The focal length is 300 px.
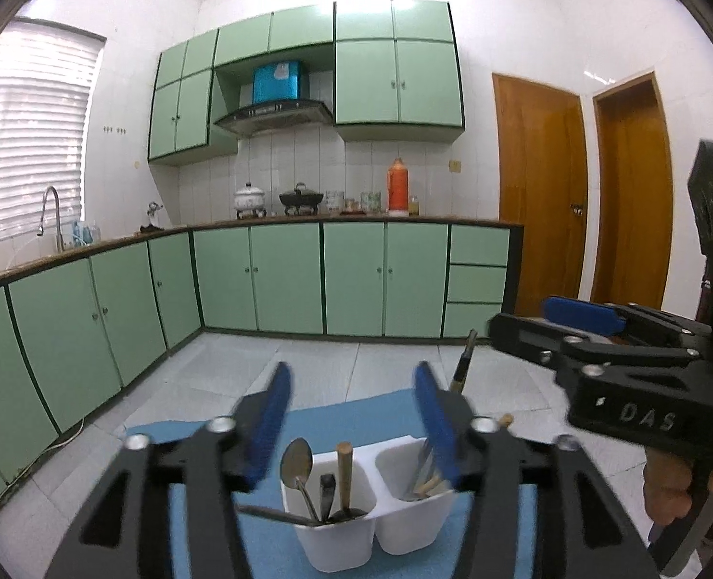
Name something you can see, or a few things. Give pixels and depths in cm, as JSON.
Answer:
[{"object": "pale tiled floor", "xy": [303, 361], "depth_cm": 162.5}, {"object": "blue mat", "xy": [351, 422], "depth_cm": 43.8}, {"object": "wooden-handled utensil", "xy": [345, 472], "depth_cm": 13.0}, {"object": "orange flask", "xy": [398, 187], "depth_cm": 161.6}, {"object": "metal spoon", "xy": [297, 463], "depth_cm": 19.8}, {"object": "white two-cup utensil caddy", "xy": [337, 545], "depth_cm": 17.0}]

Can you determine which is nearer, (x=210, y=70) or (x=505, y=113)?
(x=210, y=70)

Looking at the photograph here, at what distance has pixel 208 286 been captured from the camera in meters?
1.88

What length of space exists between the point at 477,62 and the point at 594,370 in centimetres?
261.3

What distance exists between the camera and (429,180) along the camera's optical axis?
6.662 ft

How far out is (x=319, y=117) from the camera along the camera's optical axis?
1800 mm

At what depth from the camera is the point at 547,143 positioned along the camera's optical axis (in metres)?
1.80

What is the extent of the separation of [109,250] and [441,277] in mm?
1810

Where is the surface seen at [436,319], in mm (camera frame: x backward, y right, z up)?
(-1741, 484, -177)

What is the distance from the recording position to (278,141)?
6.796ft

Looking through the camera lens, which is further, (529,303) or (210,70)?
(529,303)

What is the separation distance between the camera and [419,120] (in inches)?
59.89

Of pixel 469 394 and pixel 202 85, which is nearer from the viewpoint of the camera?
pixel 469 394

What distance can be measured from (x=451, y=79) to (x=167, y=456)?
200.3cm

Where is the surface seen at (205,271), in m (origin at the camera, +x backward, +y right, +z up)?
(-1.849, -1.039, 0.130)

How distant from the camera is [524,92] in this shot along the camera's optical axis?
1705 millimetres

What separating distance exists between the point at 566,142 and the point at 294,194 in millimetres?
2228

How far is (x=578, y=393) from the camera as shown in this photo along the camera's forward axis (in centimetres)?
6.6
